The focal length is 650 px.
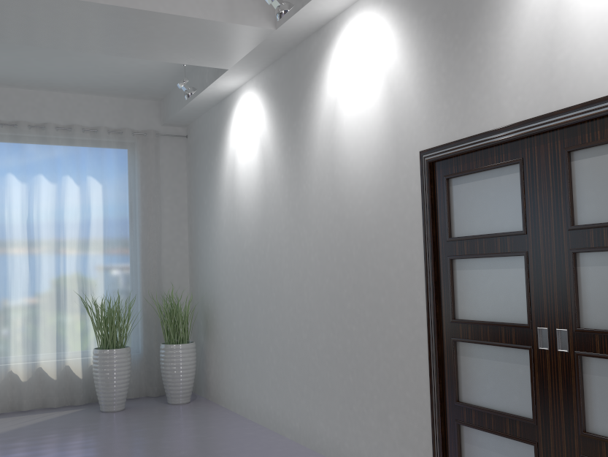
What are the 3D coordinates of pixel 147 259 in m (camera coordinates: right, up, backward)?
(-1.83, -0.36, -7.53)

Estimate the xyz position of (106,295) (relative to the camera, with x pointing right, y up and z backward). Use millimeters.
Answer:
(-2232, -758, -7251)

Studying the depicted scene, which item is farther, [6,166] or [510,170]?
[6,166]

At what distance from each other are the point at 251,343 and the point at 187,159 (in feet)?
9.08

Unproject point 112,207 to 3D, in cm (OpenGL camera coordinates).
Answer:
(-221, 24, -741)

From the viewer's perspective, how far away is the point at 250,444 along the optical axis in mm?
5205

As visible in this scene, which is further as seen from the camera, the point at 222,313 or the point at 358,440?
the point at 222,313

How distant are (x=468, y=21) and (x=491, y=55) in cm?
27

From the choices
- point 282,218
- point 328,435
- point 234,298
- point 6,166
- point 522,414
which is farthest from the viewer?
point 6,166

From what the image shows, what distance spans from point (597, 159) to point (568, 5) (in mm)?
695

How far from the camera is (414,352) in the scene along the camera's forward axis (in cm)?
385

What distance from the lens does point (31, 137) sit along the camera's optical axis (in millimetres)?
7062

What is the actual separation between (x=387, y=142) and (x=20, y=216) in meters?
4.56

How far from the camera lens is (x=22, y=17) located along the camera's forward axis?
4.48 m

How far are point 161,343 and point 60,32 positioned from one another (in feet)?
11.8

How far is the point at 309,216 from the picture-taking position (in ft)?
16.6

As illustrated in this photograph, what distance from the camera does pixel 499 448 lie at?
3291mm

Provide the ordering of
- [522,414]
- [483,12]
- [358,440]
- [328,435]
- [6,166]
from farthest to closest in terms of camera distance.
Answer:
1. [6,166]
2. [328,435]
3. [358,440]
4. [483,12]
5. [522,414]

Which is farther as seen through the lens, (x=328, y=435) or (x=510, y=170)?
(x=328, y=435)

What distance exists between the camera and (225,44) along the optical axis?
203 inches

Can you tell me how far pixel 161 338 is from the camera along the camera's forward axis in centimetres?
754

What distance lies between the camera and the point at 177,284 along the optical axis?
305 inches

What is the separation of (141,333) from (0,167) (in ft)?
7.82
